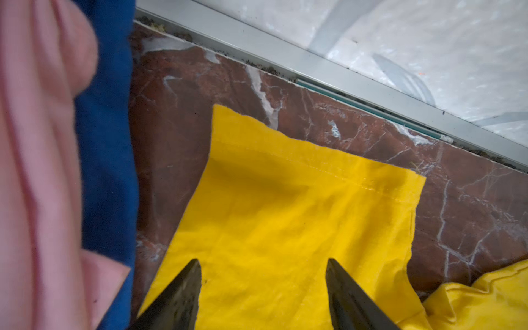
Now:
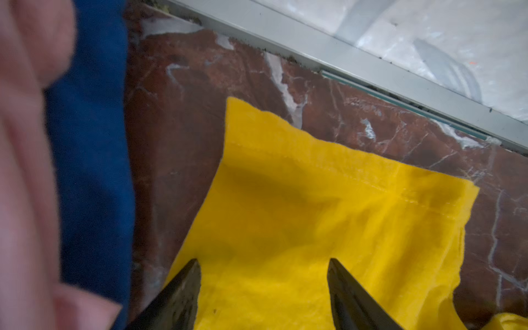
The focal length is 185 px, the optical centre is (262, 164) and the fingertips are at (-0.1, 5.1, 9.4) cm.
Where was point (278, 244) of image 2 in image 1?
[257, 224]
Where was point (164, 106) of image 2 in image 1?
[161, 111]
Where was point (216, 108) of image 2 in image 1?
[205, 112]
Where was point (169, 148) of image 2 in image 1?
[166, 146]
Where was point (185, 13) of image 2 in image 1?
[178, 31]
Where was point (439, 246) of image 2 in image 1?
[389, 224]
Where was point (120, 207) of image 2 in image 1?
[127, 193]
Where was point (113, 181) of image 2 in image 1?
[121, 172]
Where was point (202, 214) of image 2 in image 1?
[194, 200]
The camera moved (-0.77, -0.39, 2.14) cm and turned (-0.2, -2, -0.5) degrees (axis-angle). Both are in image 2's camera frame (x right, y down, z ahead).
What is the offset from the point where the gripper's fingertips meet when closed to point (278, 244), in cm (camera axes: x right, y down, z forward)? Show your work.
Match in image 1: (257, 224)
Lens distortion: small, but non-square pixels can throw off triangulation
Depth by eye: about 10.3 cm
Right of the camera: about 0.9 cm
Down from the camera: about 4.1 cm
Offset = (right, down, depth) - fingertips = (0.9, 4.1, 10.3) - (-0.1, 5.1, 9.4) = (1.0, -1.0, 0.9) cm
Between the fingers? maybe
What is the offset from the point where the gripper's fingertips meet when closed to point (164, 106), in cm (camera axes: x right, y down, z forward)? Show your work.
Match in image 1: (161, 111)
Lens distortion: small
Without the rotation = (161, 111) rotated by (0.2, 2, 0.5) degrees = (170, 110)
Disparity in x = 170 - 164 = 6 px, too small to triangulate
Depth by eye: about 9.7 cm
Right of the camera: about -5.1 cm
Down from the camera: about -2.8 cm
Offset = (right, down, depth) - fingertips = (-5.1, -2.8, 9.7) - (-0.1, 5.1, 9.4) = (-5.0, -7.9, 0.3) cm
Between the fingers? no
